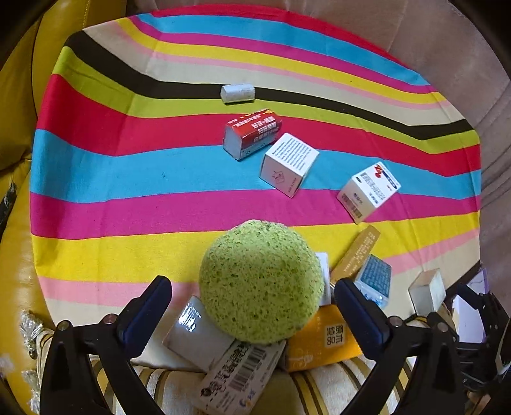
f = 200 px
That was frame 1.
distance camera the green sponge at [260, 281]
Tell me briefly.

0.112 meters, roughly.

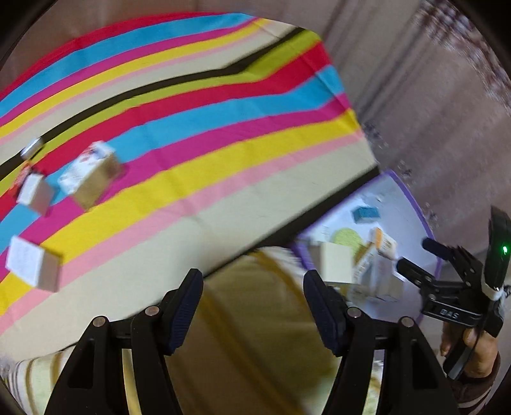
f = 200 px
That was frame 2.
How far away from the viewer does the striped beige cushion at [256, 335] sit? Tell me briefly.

The striped beige cushion at [256, 335] sits about 0.111 meters away.

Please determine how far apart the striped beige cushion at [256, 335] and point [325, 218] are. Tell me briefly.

~0.164 meters

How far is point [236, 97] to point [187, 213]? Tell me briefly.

It comes to 0.249 meters.

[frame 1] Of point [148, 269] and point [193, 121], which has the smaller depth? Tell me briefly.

Going with point [148, 269].

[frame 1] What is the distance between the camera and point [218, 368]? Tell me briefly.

Roughly 0.095 meters from the viewpoint.

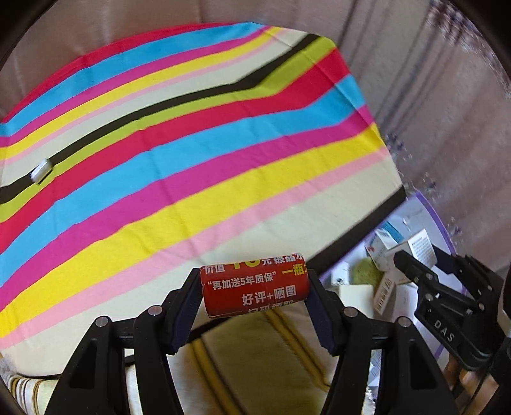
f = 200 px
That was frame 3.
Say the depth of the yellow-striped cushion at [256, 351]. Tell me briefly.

I'd estimate 0.115 meters.

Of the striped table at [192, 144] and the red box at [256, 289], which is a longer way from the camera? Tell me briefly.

That's the striped table.

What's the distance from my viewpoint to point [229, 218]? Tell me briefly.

Depth: 0.205 meters.

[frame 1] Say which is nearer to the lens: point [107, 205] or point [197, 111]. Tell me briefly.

Looks like point [107, 205].

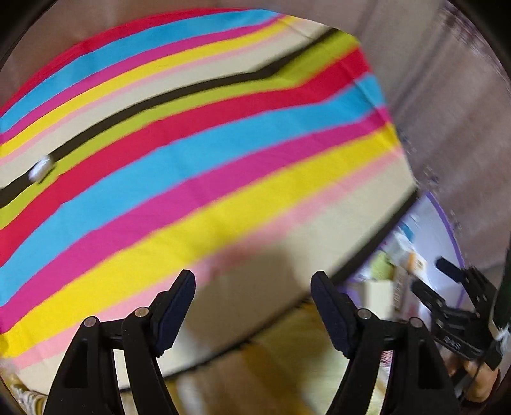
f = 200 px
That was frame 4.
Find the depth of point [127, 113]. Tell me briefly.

About 0.244 meters from the camera.

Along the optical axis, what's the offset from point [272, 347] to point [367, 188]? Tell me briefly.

0.099 meters behind.

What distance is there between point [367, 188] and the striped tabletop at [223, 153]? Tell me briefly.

Close to 0.201 meters.

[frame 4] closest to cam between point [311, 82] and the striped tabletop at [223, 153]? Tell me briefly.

I'd say the striped tabletop at [223, 153].

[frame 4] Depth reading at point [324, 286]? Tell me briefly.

Somewhere near 0.090 meters.

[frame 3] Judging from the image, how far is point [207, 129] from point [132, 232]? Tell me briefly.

Around 0.185 meters, point to point.

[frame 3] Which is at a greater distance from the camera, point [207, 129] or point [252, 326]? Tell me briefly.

Point [207, 129] is deeper.

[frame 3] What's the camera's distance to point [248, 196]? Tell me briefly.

Point [248, 196] sits about 0.221 meters away.

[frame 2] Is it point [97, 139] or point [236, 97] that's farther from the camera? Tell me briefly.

Point [236, 97] lies farther out.

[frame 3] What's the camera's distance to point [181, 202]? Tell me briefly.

Close to 0.207 meters.

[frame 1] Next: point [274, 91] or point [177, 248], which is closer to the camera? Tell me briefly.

That's point [177, 248].

